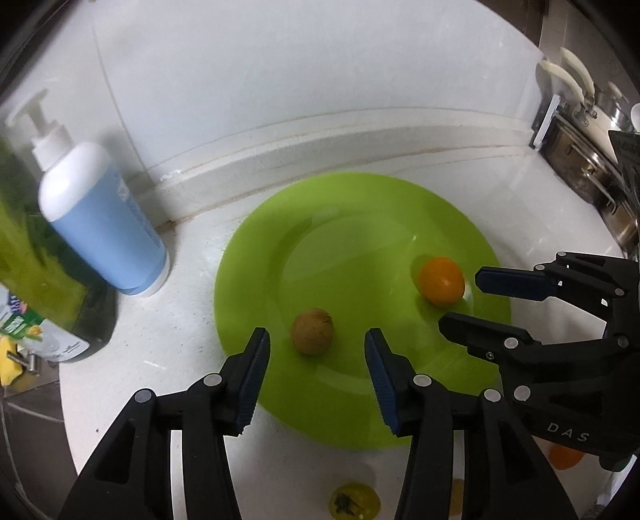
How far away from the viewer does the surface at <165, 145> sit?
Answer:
164 millimeters
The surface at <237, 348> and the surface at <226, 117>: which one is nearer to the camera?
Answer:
the surface at <237, 348>
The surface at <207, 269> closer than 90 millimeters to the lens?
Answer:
no
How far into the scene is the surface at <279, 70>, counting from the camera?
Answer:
154 millimeters
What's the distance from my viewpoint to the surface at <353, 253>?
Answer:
188 millimeters
